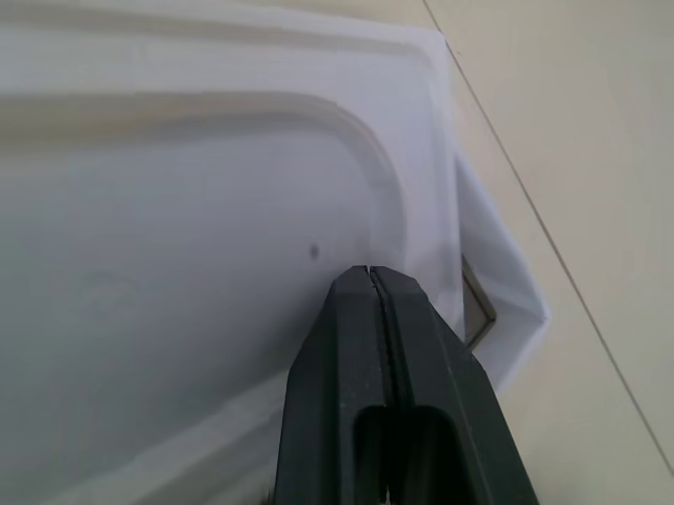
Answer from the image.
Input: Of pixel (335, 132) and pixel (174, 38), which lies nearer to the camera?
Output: pixel (174, 38)
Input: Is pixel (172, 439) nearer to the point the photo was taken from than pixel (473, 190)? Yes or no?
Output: yes
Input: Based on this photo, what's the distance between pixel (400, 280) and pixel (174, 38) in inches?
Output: 2.4 in
